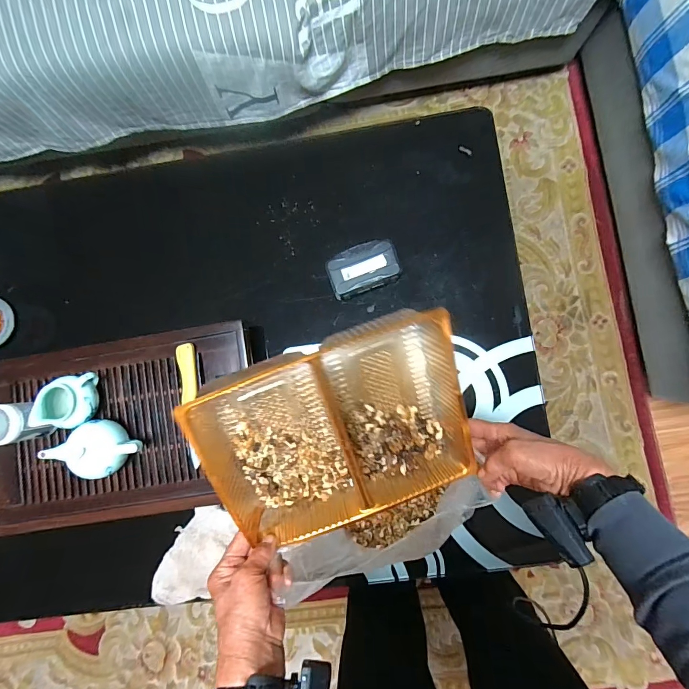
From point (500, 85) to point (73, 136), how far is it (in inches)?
45.73

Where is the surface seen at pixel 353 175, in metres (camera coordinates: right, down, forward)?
(0.016, -0.303, 0.672)

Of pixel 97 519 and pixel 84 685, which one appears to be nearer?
pixel 97 519

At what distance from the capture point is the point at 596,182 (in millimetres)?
1051

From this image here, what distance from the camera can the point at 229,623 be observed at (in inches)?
14.07

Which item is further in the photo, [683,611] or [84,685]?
[84,685]

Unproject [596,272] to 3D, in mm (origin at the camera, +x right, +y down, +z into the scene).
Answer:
(702, -202, 1044)

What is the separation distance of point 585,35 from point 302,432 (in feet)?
3.872

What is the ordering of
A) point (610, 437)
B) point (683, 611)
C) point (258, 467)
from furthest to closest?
point (610, 437)
point (258, 467)
point (683, 611)

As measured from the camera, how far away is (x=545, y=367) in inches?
40.99

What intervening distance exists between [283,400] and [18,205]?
697mm

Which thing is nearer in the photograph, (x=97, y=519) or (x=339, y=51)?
(x=97, y=519)

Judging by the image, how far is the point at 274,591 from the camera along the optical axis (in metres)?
0.400

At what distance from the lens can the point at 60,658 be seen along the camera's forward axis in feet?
3.421

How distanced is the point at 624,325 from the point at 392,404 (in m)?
0.907

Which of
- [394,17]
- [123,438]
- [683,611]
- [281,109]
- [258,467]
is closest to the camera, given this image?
[683,611]

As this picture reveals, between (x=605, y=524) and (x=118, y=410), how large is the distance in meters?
0.685

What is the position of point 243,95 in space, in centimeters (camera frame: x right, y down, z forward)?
(-23.2, -57.5, 86.4)

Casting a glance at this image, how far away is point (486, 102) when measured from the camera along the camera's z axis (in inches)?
42.88

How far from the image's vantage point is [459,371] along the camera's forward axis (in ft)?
2.119

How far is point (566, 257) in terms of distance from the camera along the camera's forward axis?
104.8 cm

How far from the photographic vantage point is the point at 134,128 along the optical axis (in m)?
0.950

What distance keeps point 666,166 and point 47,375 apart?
1.263 meters
